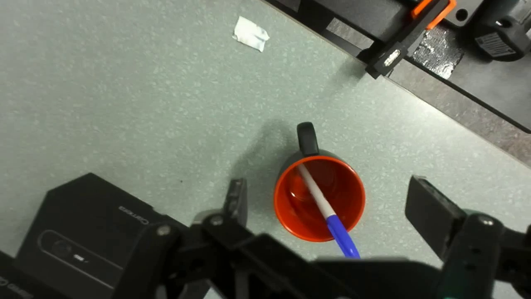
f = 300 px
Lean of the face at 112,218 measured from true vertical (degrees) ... 2
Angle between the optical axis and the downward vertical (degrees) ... 12
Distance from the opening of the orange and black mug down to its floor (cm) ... 8.2
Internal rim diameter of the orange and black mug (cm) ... 8.5
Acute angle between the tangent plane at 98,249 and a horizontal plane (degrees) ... 9
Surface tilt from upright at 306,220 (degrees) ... 5
